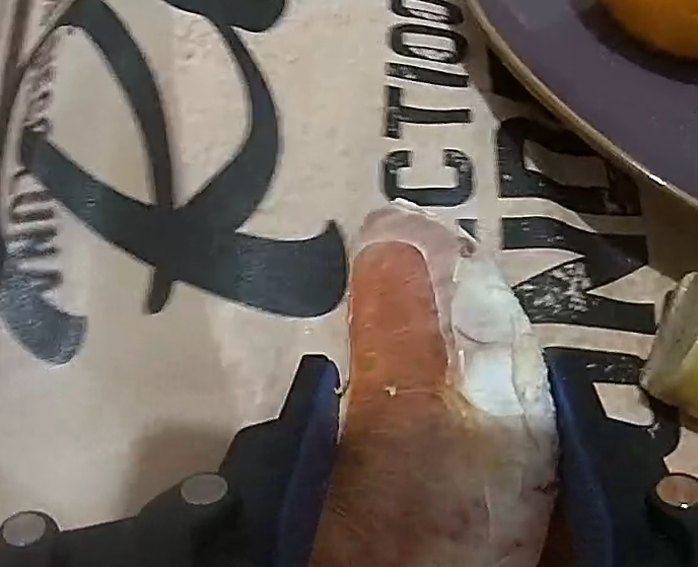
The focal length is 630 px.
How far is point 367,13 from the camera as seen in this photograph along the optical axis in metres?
0.173

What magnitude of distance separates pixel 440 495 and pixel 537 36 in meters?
0.125

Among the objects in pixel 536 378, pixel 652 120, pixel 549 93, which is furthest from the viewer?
pixel 652 120

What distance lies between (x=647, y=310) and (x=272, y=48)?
0.121m

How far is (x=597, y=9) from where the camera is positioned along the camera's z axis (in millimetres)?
175

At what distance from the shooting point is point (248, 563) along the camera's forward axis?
7.4 cm

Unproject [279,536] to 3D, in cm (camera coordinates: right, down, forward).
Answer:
(-1.0, 3.3, 7.8)

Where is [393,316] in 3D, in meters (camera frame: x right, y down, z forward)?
(0.009, 0.007, 0.122)

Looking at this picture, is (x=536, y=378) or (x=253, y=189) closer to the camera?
(x=536, y=378)

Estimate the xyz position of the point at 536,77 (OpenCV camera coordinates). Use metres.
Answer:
(0.043, -0.047, 0.134)

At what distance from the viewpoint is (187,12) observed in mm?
165

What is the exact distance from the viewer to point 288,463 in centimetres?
9.1

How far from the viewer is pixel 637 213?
0.148 metres

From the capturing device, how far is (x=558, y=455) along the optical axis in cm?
10.2

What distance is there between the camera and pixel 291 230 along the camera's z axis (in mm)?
141

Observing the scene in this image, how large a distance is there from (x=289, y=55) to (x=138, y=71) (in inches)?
1.67

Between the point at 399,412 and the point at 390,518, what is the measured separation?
0.065 feet

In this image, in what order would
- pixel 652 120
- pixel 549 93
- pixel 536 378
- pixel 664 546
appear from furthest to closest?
pixel 652 120, pixel 549 93, pixel 536 378, pixel 664 546

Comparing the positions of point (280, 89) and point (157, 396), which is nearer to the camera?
point (157, 396)

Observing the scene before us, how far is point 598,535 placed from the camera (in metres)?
0.075

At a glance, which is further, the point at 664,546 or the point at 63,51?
the point at 63,51

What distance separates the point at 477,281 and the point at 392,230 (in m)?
0.022

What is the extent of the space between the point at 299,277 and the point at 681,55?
0.129 m
